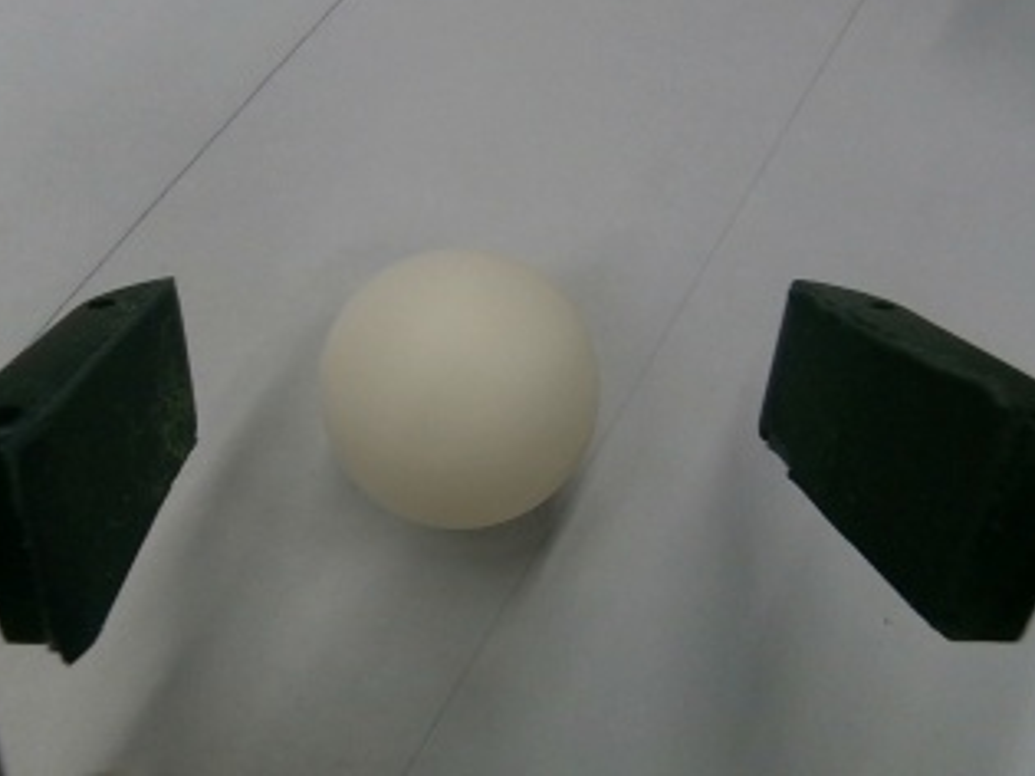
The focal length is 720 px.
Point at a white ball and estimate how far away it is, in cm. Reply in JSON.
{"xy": [461, 369], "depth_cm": 9.2}
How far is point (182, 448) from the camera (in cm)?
9.5
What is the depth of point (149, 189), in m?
0.132
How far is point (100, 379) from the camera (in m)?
0.076
